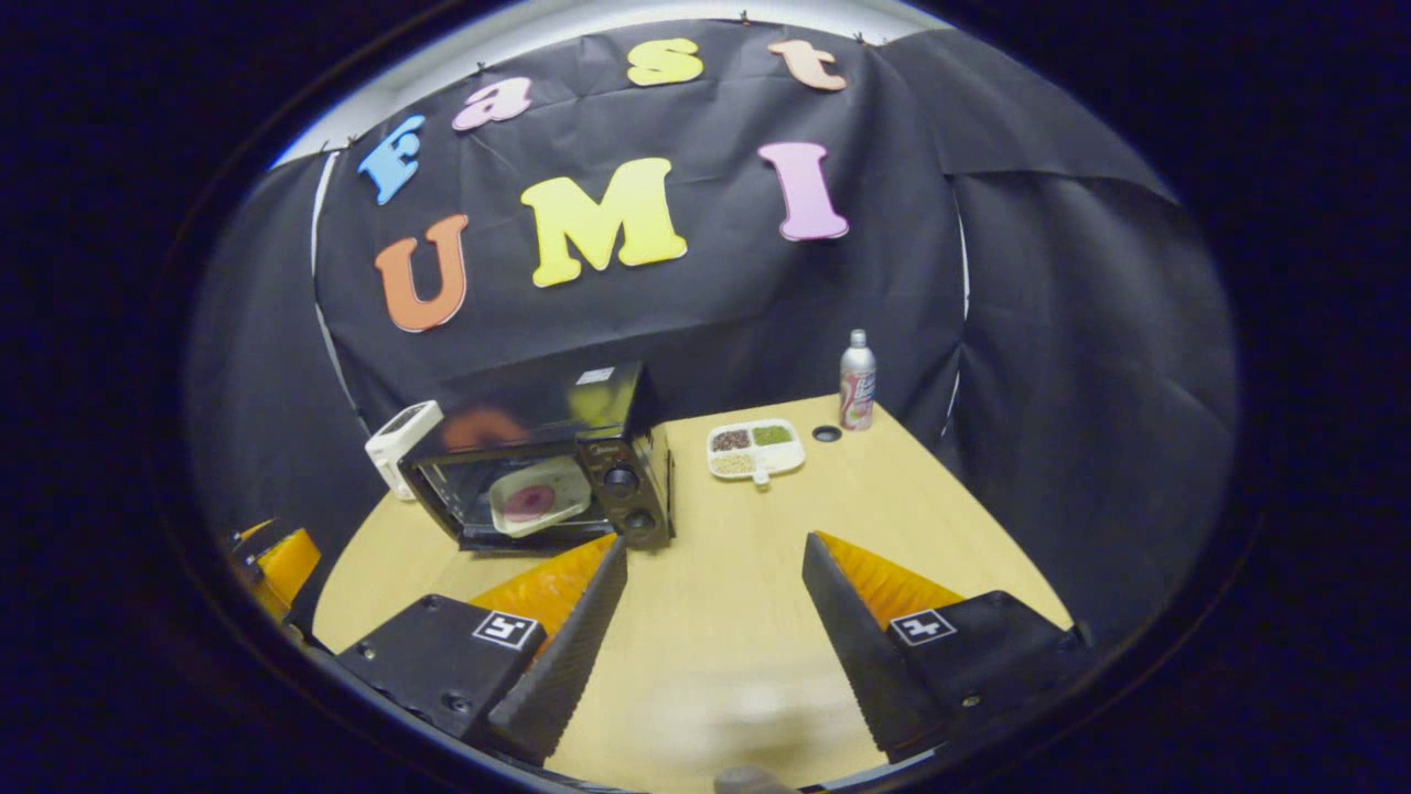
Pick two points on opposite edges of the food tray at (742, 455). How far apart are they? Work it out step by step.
Physical size ≈ 16.2 cm
Edges: (708, 459), (803, 447)
Size in the image = √((803 - 708)² + (459 - 447)²) = 96 px
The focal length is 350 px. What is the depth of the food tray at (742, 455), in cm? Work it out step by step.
Depth = focal length · physical size / size in the image = 350 · 16.2 / 96 = 59.1 cm
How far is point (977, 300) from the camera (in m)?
0.659
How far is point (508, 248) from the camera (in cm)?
60.9
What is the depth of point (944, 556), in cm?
32.3
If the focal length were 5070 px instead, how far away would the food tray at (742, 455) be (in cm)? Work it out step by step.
Depth = focal length · physical size / size in the image = 5070 · 16.2 / 96 = 855.6 cm
